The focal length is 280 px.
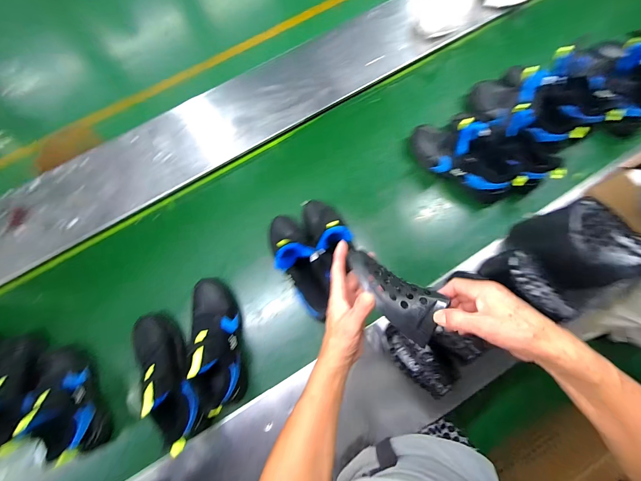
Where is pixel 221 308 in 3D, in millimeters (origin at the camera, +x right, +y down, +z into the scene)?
(-239, 165, 667)

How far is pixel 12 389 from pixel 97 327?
186 mm

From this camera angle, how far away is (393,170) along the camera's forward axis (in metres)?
0.79

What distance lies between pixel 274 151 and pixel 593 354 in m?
0.73

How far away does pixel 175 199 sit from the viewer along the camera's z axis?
791mm

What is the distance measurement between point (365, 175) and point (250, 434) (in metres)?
0.70

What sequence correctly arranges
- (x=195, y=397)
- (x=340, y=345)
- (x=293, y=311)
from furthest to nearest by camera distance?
(x=293, y=311) > (x=195, y=397) > (x=340, y=345)

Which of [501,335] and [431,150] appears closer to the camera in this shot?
[501,335]

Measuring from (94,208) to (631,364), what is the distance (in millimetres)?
2113

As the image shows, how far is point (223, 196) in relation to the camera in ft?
2.51

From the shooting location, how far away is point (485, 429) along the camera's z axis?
1.14 metres

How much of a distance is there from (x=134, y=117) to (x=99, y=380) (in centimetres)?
141.5

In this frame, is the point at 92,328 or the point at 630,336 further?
the point at 630,336

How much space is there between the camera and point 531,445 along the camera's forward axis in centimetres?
104.3

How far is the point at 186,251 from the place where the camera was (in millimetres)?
783

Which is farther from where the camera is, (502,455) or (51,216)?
(502,455)

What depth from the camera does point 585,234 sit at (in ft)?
1.66

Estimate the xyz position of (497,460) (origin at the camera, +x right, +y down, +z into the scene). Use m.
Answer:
(0.695, 0.865, 1.088)

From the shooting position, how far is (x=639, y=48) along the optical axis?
28.04 inches

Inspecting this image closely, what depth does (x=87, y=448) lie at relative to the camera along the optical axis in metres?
0.60

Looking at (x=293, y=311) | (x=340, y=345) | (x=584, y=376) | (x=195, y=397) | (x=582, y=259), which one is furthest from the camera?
(x=293, y=311)

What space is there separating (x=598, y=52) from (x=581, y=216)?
0.72 meters

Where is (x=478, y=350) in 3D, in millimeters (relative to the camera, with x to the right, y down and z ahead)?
(266, 186, 466)
